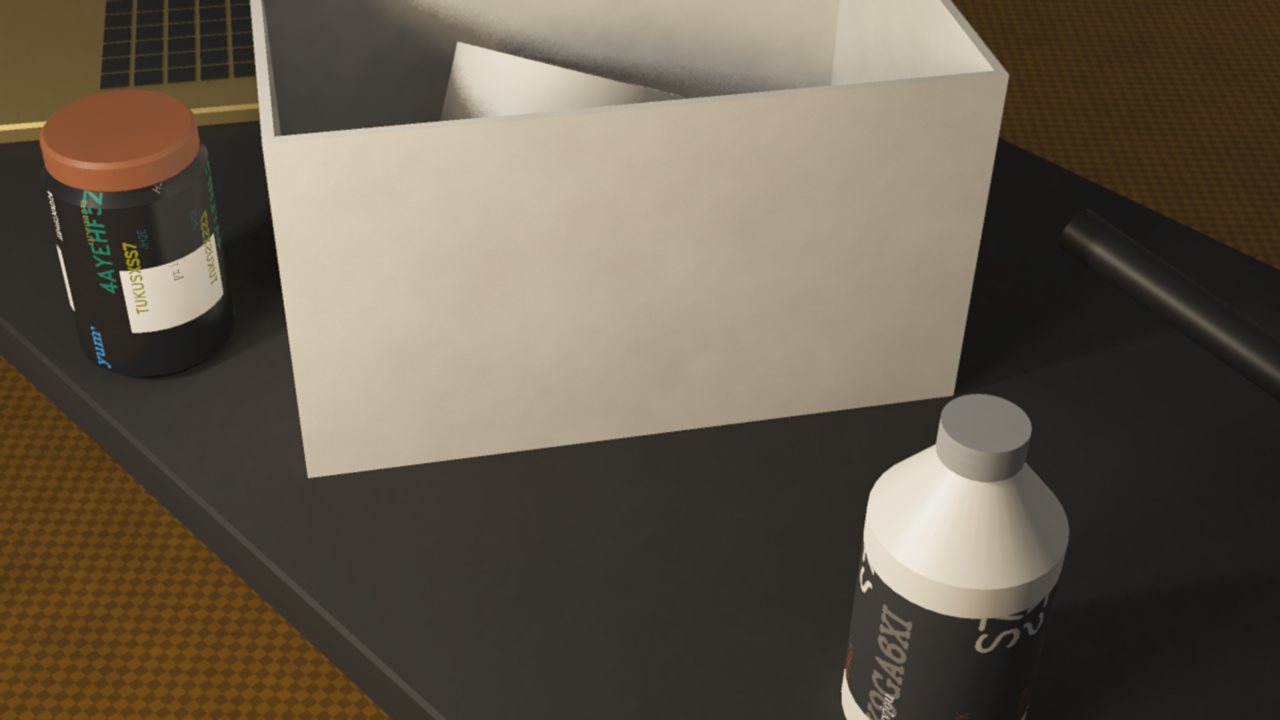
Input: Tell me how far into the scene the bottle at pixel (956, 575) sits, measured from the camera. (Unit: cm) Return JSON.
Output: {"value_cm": 56.7}
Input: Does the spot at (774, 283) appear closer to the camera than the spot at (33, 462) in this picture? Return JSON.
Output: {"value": true}
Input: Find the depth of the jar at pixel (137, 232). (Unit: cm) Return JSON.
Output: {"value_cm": 74.3}
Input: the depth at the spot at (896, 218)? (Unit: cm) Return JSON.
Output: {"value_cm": 72.8}
